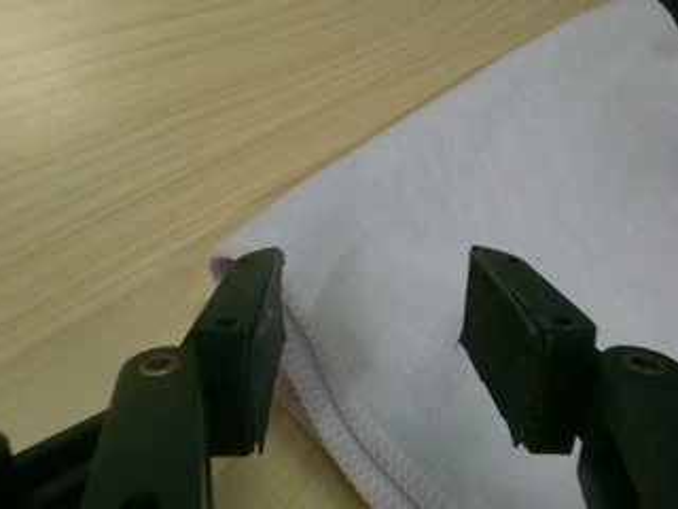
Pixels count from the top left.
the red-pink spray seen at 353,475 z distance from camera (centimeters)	no red-pink spray in this image
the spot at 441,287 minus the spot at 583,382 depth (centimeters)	9.4
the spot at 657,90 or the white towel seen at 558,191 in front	white towel seen at 558,191
